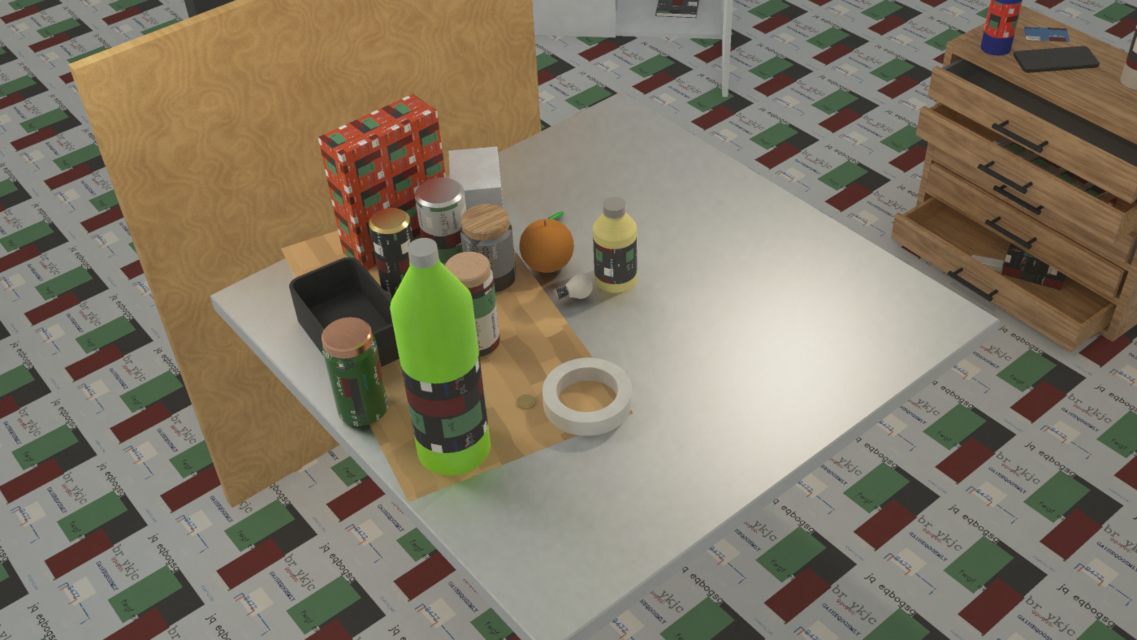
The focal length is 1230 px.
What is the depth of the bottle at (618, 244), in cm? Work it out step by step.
True size ≈ 5.7 cm
Opposite edges: (593, 244), (636, 244)
Size in the image = 636 - 593 = 43 px
Depth = focal length × true size / size in the image = 1230 × 5.7 / 43 = 163.0 cm
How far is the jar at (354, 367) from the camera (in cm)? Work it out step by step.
True size ≈ 13.8 cm
Opposite edges: (342, 318), (368, 424)
Size in the image = √((368 - 342)² + (424 - 318)²) = 109 px
Depth = focal length × true size / size in the image = 1230 × 13.8 / 109 = 155.7 cm
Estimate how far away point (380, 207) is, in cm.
168.2
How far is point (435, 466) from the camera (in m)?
1.443
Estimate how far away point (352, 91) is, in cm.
199.4
